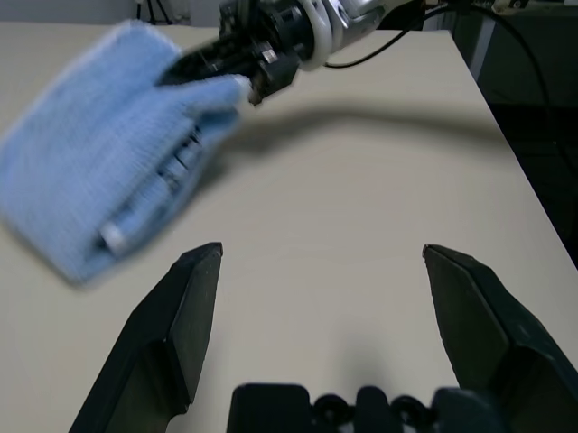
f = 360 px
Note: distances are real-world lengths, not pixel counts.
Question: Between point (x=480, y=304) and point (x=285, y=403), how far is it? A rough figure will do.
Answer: Approximately 5 cm.

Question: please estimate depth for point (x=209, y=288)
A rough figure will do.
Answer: I'd say 11 cm.

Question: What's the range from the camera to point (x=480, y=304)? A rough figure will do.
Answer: Around 8 cm.

